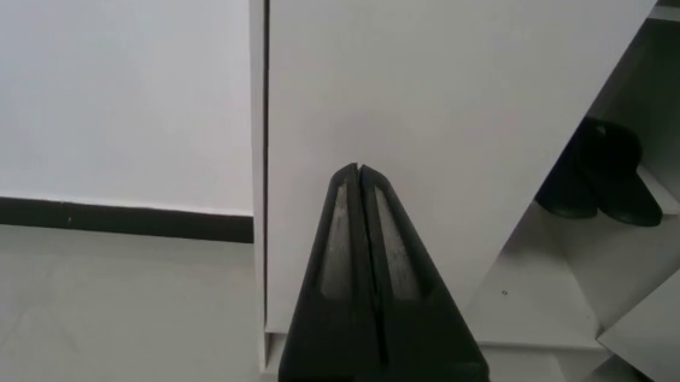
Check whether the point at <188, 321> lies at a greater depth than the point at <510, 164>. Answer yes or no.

Yes.

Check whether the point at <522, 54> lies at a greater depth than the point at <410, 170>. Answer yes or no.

No.

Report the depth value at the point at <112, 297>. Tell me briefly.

It's 72.6 centimeters away.

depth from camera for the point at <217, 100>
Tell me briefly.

I'd say 63.9 centimeters.

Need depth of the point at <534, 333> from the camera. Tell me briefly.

About 63.3 centimeters from the camera.

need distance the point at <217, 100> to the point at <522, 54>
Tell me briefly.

Roughly 48.3 centimeters.

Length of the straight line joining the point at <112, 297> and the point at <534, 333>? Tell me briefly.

approx 75.0 centimeters

